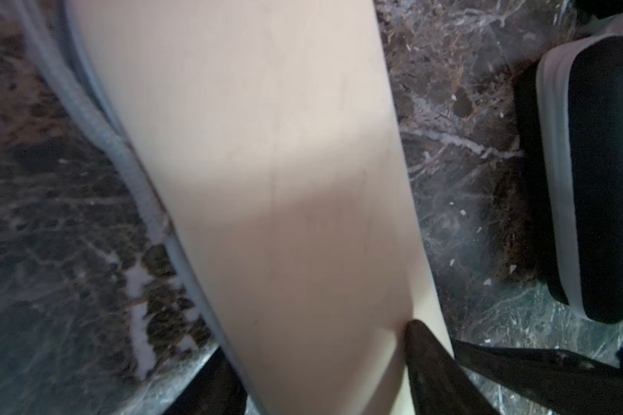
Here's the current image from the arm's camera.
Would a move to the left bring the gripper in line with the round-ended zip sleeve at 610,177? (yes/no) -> No.
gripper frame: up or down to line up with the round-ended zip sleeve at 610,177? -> Up.
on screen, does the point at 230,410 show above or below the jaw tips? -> Below.
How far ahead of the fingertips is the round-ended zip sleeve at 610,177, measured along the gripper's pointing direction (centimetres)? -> 7.5 centimetres.
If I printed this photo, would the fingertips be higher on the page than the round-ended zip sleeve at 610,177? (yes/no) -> No.
